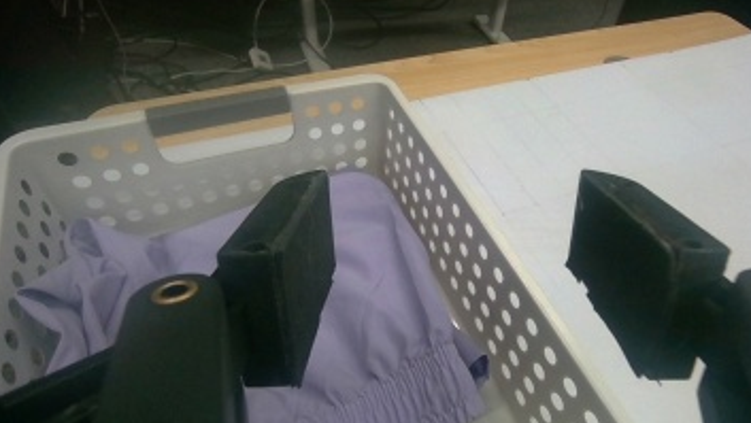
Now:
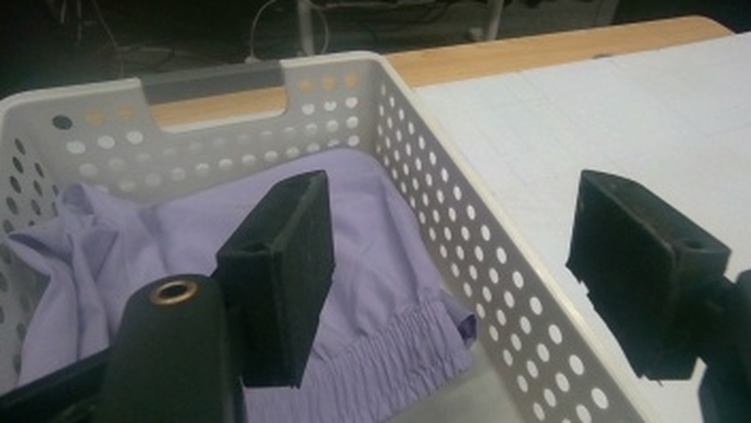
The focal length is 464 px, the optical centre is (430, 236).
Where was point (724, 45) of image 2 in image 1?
[740, 45]
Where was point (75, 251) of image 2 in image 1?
[84, 302]
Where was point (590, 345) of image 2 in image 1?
[606, 405]
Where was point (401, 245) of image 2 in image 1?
[411, 281]
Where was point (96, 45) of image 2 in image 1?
[99, 38]
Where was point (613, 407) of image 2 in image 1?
out of view
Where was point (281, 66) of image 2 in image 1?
[288, 93]
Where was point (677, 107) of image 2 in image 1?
[691, 115]
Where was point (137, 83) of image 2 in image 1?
[142, 117]
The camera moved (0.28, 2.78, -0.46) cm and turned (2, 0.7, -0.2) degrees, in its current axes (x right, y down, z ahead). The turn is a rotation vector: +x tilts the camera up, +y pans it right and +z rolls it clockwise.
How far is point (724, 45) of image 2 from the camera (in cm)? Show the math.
Same point in image 1: (740, 45)
Lens distortion: small
With the camera's turn undone = (740, 45) rotated by (-2, -0.7, 0.2) degrees = (728, 66)
Parallax in y = 66 − 45 = 21 px
Pixels from centre = 66 − 236 = -170 px
Depth = (focal length × move down − pixels from centre × move ahead) / parallax = (464 × 2.78 − (-170) × (-0.46)) / 21 = (1289.92 − 78.2) / 21 = 1211.72 / 21 = 57.7 cm
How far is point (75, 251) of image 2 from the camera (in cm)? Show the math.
Same point in image 1: (84, 302)
Lens distortion: small
With the camera's turn undone = (84, 302) rotated by (-2, -0.7, 0.2) degrees = (73, 318)
Parallax in y = 318 − 251 = 67 px
Pixels from centre = 318 − 236 = 82 px
Depth = (focal length × move down − pixels from centre × move ahead) / parallax = (464 × 2.78 − 82 × (-0.46)) / 67 = (1289.92 − (-37.72)) / 67 = 1327.64 / 67 = 19.8 cm
